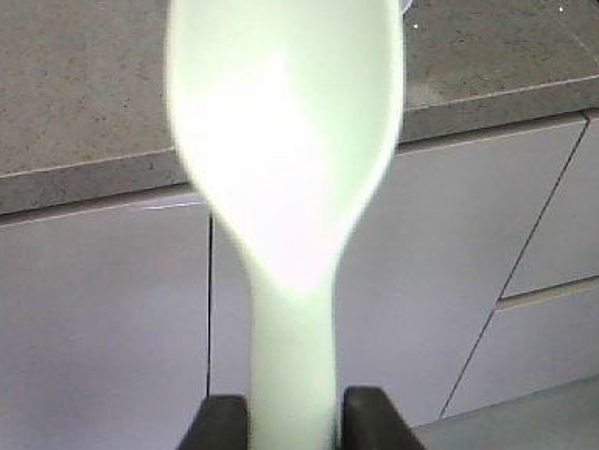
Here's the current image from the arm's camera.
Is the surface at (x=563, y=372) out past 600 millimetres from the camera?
yes
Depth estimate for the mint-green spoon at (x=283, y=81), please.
approximately 122 millimetres
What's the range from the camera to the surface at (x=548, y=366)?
approximately 1291 millimetres
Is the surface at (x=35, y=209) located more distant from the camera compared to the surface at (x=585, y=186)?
no
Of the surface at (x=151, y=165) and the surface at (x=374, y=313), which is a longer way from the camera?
the surface at (x=374, y=313)
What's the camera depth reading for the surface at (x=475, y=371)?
approximately 1207 millimetres
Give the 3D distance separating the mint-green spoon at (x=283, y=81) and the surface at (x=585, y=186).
approximately 849 millimetres
